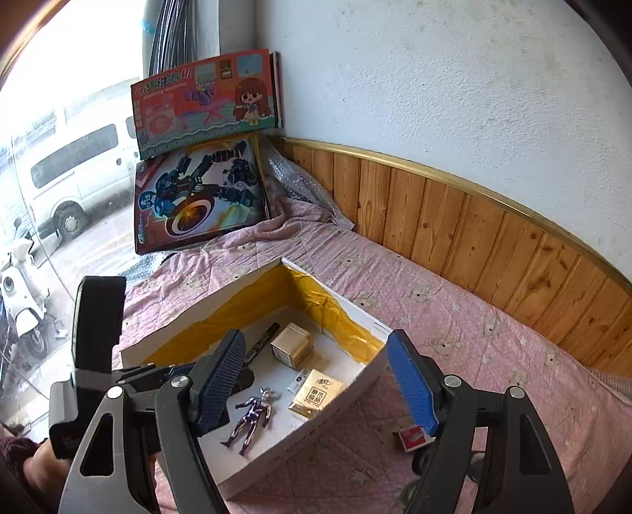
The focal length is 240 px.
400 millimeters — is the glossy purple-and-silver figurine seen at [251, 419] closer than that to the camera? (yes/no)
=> yes
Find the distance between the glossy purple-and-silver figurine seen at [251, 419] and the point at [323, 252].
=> 415 millimeters
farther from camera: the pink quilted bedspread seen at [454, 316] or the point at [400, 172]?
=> the point at [400, 172]
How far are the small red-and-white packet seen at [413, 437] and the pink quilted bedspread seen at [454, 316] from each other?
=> 265 millimeters
